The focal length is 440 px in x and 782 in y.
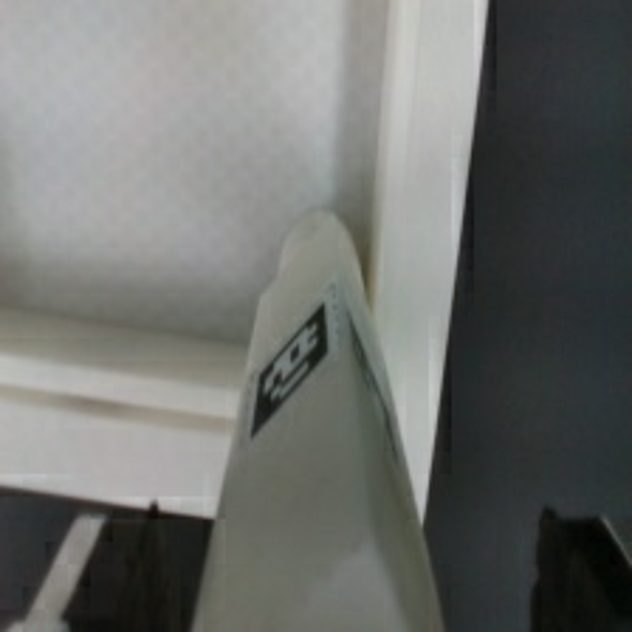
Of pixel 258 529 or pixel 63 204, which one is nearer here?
pixel 258 529

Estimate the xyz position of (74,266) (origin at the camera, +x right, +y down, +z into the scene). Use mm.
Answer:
(-99, -10, 180)

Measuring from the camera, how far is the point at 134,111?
0.556ft

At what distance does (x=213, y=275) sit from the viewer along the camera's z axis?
18.2cm

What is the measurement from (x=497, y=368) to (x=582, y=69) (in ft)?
0.241

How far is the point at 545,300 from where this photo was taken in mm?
187

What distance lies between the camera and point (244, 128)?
0.172m

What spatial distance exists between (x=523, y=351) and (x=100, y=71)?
0.181 metres

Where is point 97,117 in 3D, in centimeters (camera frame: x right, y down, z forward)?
(-8.5, -4.1, 17.0)

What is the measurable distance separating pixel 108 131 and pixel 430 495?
0.524 ft

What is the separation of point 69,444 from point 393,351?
122mm

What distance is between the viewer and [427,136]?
0.479 feet

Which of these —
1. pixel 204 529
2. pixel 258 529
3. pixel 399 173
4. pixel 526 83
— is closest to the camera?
pixel 258 529

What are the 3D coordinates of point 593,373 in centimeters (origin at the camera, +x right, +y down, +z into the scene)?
(11.8, 1.5, 19.4)

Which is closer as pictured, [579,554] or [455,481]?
[579,554]

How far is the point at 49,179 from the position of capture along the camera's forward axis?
17.4cm

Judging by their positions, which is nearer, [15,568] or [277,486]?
[277,486]

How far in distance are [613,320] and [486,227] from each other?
0.062 m

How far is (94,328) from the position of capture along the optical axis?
0.181m

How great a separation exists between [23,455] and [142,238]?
0.062 meters

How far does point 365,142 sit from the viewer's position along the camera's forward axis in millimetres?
173

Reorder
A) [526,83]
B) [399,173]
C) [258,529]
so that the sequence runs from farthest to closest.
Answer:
[526,83] > [399,173] > [258,529]

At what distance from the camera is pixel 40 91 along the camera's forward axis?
6.58 inches
